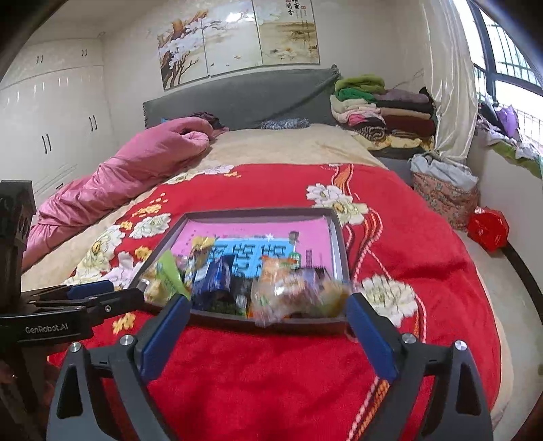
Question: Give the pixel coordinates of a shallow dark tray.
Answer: <339, 237>

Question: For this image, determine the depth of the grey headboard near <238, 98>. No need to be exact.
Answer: approx. 174 cm

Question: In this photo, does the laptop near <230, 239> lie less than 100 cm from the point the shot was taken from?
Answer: The camera can't see the laptop from here.

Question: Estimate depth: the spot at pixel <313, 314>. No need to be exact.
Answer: approx. 20 cm

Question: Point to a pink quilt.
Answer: <136, 170>

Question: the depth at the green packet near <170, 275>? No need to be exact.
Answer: approx. 24 cm

